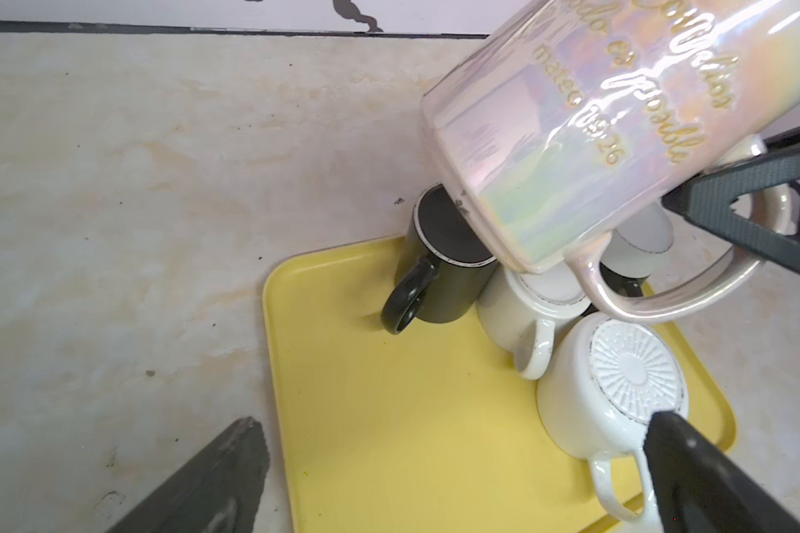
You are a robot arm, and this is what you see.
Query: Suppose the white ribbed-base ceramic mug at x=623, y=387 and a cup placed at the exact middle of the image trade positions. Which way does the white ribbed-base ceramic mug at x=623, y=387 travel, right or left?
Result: Left
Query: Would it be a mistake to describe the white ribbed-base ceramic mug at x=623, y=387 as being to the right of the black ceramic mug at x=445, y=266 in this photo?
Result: No
